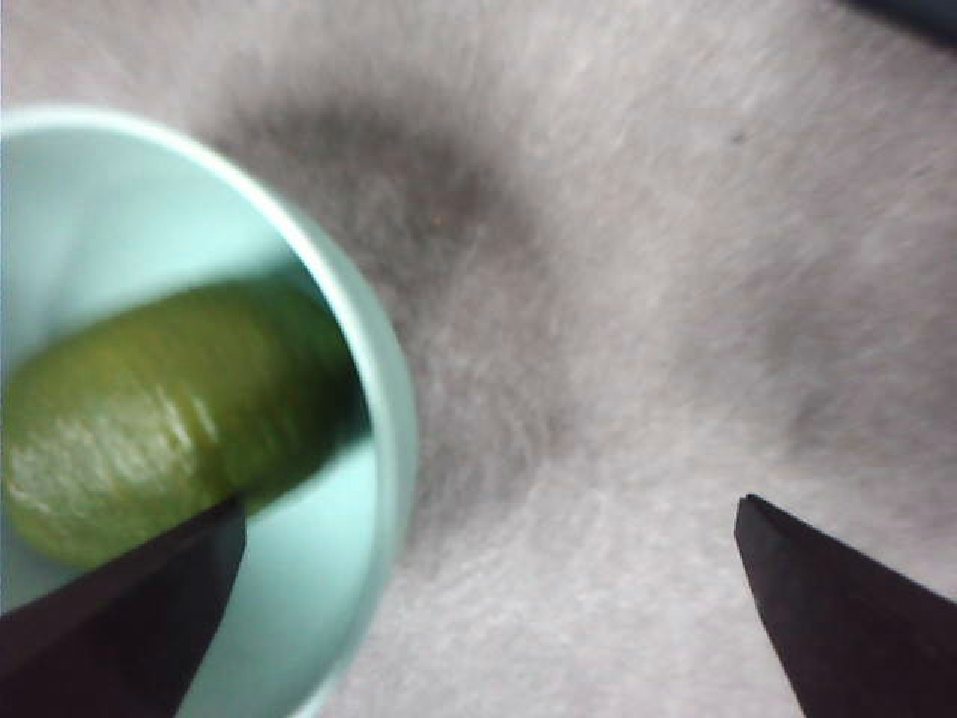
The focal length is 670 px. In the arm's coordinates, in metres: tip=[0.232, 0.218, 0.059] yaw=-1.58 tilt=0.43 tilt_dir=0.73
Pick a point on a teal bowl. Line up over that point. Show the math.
Teal bowl: at (124, 213)
Spot straight below the gripper: (536, 478)
Error right in the image ≈ -0.073 m
Error up in the image ≈ 0.056 m
Image right, in the arm's axes = (cos(yaw), sin(yaw)) = (cos(-1.58), sin(-1.58)) = (-0.009, -1.000)
Image up, in the arm's axes = (-sin(yaw), cos(yaw)) = (1.000, -0.009)
Move = error right × image right + error up × image up = -0.073 × (-0.009, -1.000) + 0.056 × (1.000, -0.009) = (0.057, 0.072) m
New position = tip + move = (0.232, 0.218) + (0.057, 0.072) = (0.289, 0.290) m
Distance to move = √(0.057² + 0.072²) = 0.092 m
Lined up before moving (within 0.02 m)? 0.092 ≥ 0.02, so no
